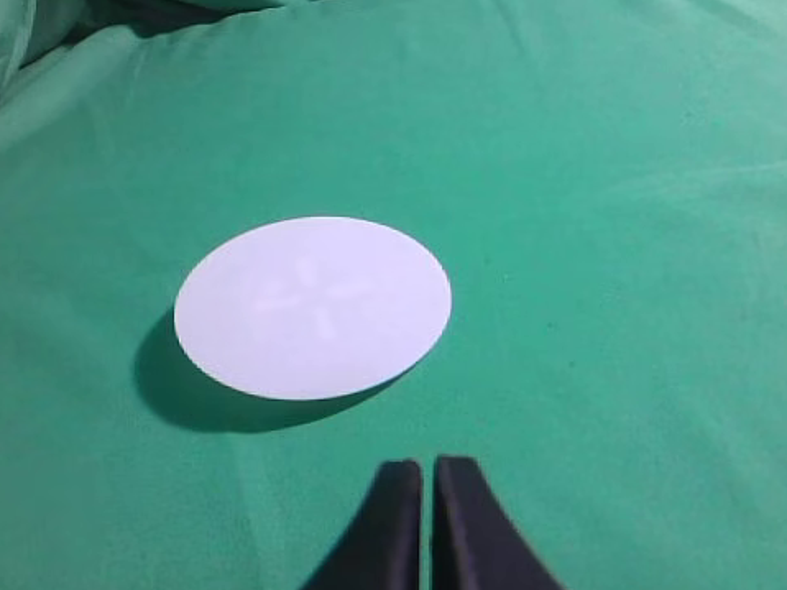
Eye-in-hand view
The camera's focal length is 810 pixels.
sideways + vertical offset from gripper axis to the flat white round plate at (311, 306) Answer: 0.048 meters left; 0.051 meters down.
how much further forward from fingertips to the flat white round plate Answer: 0.221 meters.
